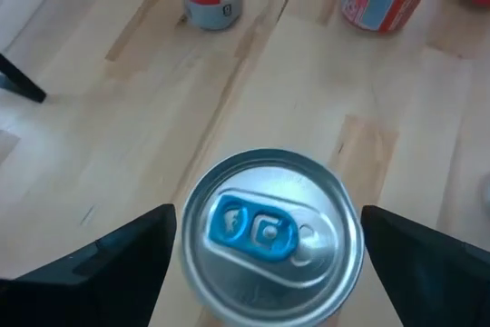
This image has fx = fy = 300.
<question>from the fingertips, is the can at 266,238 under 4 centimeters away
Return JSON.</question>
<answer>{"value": true}</answer>
